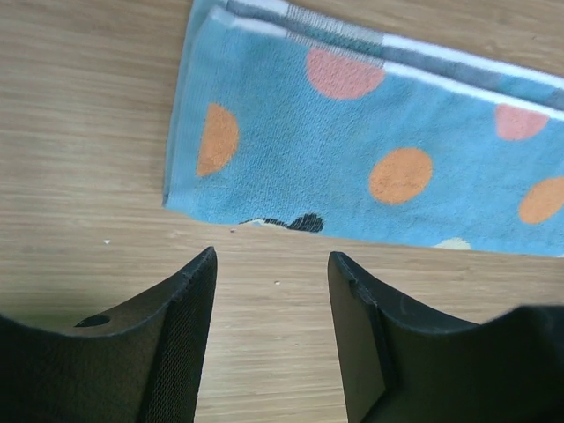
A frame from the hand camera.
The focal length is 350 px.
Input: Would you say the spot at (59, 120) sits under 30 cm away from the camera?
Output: Yes
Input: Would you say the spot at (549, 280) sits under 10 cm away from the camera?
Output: No
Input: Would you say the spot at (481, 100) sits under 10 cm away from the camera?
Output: No
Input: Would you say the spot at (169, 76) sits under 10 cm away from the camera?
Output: No
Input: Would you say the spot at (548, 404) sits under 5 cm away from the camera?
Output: Yes
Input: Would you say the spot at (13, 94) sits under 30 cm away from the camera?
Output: Yes
